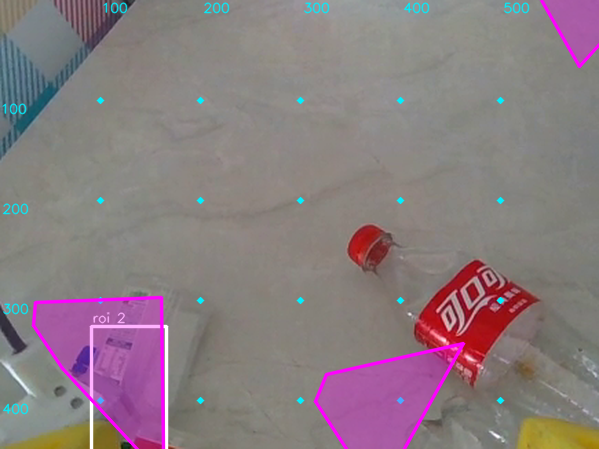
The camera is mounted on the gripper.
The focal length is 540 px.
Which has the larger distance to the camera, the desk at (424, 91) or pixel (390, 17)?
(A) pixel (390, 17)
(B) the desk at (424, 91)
A
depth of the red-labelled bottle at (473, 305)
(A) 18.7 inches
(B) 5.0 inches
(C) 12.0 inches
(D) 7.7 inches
C
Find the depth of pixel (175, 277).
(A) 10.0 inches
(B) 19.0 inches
B
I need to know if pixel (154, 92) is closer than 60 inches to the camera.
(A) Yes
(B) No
A
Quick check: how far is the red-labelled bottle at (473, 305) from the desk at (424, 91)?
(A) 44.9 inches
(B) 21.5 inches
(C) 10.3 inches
C
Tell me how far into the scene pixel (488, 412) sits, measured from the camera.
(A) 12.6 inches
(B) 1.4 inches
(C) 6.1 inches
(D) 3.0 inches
A
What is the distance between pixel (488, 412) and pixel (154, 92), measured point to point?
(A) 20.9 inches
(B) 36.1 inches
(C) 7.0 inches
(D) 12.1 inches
A
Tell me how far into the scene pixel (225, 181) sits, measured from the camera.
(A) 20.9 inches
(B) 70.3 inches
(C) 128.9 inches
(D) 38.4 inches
A
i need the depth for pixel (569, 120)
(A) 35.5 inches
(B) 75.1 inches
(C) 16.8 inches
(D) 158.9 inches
C
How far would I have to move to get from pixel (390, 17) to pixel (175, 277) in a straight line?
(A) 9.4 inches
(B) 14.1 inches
B
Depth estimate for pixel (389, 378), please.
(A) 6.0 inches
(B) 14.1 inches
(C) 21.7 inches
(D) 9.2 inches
B
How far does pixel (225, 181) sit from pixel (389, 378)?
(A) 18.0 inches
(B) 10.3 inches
B
